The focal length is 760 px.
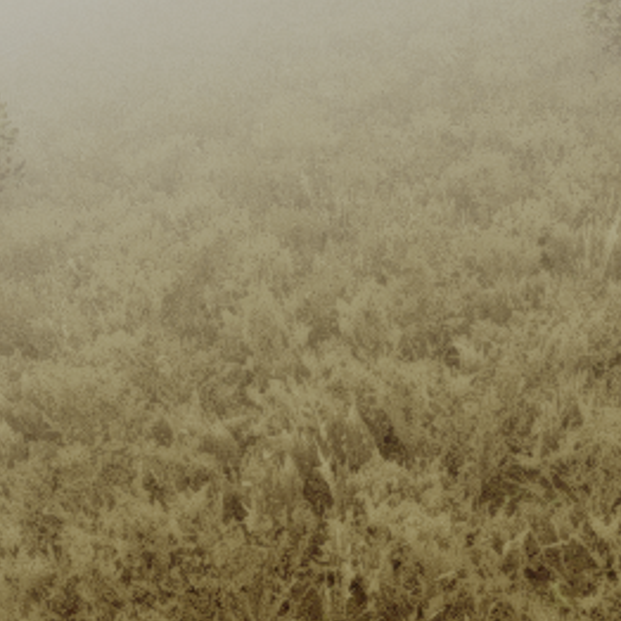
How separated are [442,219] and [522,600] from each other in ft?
13.3

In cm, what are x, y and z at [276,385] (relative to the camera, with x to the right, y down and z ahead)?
(-22, 43, 436)

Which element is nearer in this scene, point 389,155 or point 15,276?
point 15,276

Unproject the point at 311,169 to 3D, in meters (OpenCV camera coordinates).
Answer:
(-0.07, -1.44, 8.27)

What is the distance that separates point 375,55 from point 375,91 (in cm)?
314

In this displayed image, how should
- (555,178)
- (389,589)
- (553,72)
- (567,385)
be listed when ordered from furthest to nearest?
(553,72), (555,178), (567,385), (389,589)

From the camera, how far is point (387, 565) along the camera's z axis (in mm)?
3257

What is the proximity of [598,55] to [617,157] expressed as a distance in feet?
11.8

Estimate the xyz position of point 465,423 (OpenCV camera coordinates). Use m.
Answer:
(0.73, 0.57, 3.96)

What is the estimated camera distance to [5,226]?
24.3 feet

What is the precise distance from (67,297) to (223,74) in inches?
293

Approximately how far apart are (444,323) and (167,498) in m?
2.18

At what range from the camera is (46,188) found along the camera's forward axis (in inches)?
374

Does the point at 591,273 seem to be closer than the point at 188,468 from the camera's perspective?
No

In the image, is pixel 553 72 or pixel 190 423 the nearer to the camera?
pixel 190 423

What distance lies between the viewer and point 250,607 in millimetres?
3144

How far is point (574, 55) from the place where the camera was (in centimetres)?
961

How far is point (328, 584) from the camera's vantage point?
3.61m

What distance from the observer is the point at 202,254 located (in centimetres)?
631

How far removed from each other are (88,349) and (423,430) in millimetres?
2327

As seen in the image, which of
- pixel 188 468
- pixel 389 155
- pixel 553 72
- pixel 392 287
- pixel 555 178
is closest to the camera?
pixel 188 468

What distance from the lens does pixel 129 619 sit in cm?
310

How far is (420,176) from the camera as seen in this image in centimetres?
738
